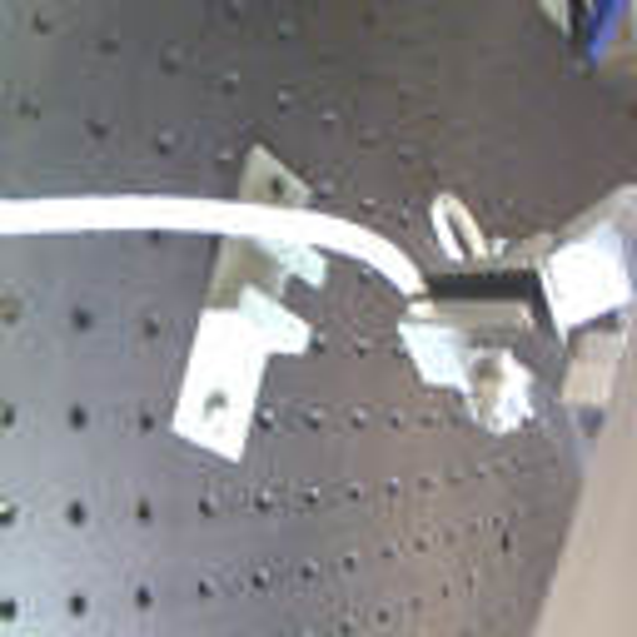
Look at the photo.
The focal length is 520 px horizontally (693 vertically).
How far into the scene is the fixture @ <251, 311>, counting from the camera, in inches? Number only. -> 6.7
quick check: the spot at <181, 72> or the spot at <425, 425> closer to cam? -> spot at <181, 72>
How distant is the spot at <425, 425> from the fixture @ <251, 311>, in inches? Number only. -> 5.0
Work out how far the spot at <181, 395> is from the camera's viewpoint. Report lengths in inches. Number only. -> 7.1
